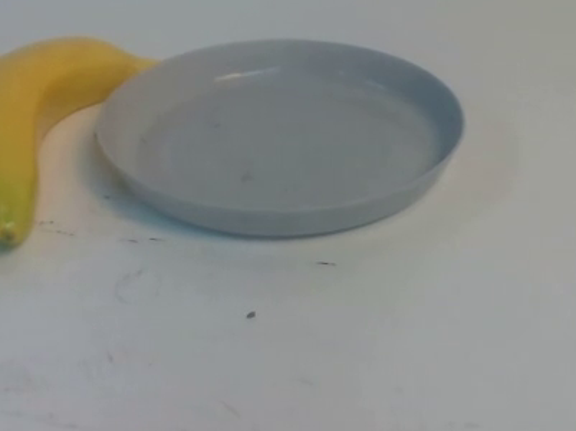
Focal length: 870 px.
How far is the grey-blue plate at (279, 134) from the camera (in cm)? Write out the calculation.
Real size ~ 18.5 cm
Edges: (96, 139), (460, 139)
Size in the image = 460 - 96 = 364 px
Depth = focal length * real size / size in the image = 870 * 18.5 / 364 = 44.2 cm
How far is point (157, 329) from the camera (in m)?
0.35
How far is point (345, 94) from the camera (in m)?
0.50
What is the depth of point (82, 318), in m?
0.36
